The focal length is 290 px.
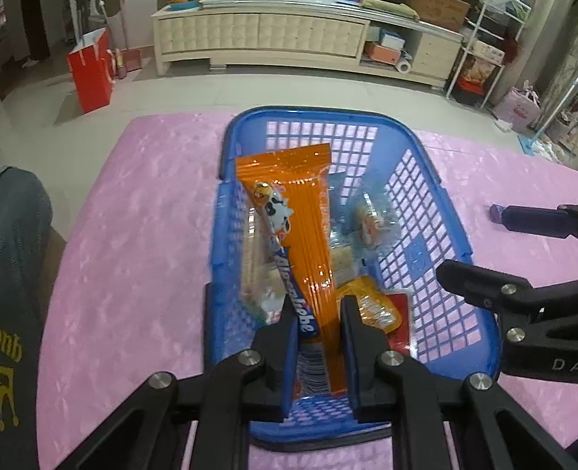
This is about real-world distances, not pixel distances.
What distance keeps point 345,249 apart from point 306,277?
0.17m

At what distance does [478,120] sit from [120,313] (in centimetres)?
188.6

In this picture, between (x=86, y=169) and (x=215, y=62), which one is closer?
(x=86, y=169)

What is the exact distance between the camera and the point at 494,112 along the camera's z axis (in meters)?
1.43

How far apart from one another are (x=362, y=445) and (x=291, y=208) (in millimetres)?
234

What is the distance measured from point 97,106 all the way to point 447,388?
5.558ft

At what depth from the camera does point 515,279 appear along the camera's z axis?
0.10 meters

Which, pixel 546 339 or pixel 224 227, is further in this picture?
pixel 224 227

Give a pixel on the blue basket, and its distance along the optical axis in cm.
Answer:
[419,260], 24.0 cm

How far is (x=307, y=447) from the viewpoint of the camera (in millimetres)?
113

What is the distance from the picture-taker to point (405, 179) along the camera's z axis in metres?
0.26

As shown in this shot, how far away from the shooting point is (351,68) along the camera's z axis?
1.40m

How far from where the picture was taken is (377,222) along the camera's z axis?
0.25 m

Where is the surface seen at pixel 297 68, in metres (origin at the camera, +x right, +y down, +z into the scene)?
(0.029, -0.926, 1.438)

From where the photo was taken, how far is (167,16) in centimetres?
108.1

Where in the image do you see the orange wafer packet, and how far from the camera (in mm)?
(301, 258), 100 mm

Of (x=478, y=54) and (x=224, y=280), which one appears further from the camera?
(x=478, y=54)

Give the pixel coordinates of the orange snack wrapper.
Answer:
(300, 229)

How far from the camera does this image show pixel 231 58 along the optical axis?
4.385 feet

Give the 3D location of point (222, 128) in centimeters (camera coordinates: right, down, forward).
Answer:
(-10.7, -16.6, 43.0)
